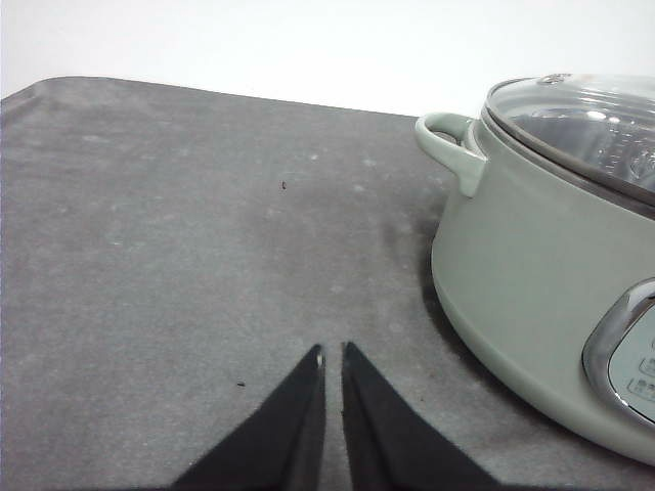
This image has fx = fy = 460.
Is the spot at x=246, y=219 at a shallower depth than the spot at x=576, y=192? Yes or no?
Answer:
No.
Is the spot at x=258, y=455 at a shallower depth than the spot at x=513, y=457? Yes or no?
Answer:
Yes.
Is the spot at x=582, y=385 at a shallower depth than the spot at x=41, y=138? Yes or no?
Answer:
Yes.
